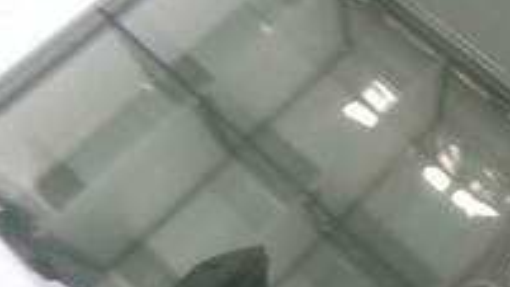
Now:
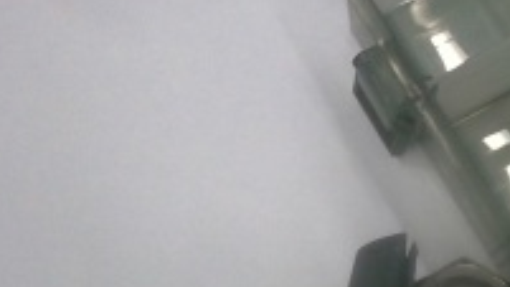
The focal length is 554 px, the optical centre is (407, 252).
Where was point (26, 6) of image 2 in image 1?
out of view
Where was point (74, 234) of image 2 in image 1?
out of view
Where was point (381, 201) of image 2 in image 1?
out of view
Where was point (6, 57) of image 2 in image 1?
out of view
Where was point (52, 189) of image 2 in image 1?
out of view
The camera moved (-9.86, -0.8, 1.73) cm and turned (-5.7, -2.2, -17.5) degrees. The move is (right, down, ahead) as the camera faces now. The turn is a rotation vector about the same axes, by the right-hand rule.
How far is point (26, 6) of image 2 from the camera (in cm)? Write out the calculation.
Match in image 1: out of view, so can't triangulate
Depth by eye: about 18.9 cm
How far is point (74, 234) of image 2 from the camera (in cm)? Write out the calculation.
Match in image 1: out of view, so can't triangulate
Depth by eye: about 17.9 cm
